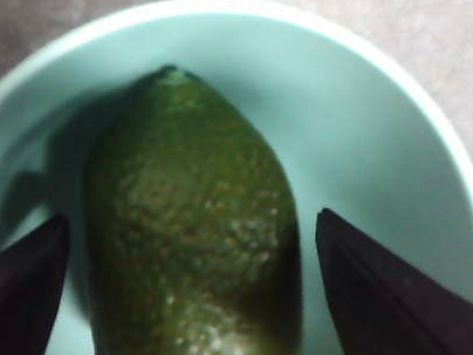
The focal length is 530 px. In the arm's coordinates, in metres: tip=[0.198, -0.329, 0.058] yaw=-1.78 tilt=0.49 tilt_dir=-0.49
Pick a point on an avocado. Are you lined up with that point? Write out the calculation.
Avocado: pixel (192, 222)
Going straight down, the gripper lands at: (199, 227)
Error right in the picture ≈ -0.004 m
Error up in the picture ≈ 0.004 m
Picture right, in the arm's axes = (cos(yaw), sin(yaw)) = (cos(-1.78), sin(-1.78)) = (-0.208, -0.978)
Picture up, in the arm's axes = (-sin(yaw), cos(yaw)) = (0.978, -0.208)
Move = error right × picture right + error up × picture up = -0.004 × (-0.208, -0.978) + 0.004 × (0.978, -0.208) = (0.005, 0.003) m
Goal = tip + move = (0.198, -0.329) + (0.005, 0.003) = (0.203, -0.326) m
Length of the move = √(0.005² + 0.003²) = 0.006 m
Lined up (within 0.02 m)? 0.006 < 0.02, so yes
